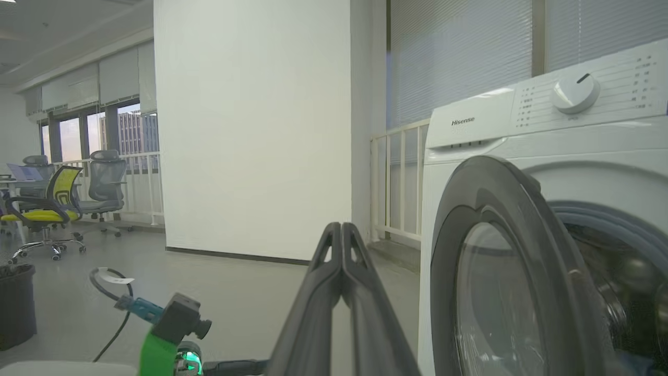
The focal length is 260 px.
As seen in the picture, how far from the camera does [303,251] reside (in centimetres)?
182.2

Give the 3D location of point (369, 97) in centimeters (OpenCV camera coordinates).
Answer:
(26.7, -67.8, 190.6)

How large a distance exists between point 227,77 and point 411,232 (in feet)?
5.75

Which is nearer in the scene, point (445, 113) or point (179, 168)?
point (445, 113)

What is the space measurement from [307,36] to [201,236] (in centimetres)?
170.6

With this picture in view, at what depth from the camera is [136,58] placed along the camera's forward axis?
288.9 cm

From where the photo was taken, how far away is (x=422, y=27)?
1680mm

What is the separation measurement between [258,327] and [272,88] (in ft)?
4.84

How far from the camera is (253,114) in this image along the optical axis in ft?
6.07

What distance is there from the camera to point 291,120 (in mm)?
1770

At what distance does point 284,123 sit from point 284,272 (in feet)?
3.33

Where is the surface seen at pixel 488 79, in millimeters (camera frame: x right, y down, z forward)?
(825, -585, 1347)

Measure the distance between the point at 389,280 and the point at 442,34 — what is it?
152.0cm

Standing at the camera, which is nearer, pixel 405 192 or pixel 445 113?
pixel 445 113

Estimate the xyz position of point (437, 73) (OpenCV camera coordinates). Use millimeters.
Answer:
(657, -729, 1607)

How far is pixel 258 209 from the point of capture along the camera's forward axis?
191.2 centimetres

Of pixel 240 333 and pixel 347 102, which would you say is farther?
pixel 347 102

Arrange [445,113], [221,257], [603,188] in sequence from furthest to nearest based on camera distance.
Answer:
[221,257] → [445,113] → [603,188]

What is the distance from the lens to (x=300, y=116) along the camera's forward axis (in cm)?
175.0

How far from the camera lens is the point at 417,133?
1708mm

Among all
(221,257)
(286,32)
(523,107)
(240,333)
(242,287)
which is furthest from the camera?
(221,257)

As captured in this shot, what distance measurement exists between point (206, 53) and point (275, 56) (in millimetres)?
584

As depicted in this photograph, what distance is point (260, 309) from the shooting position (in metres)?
1.25
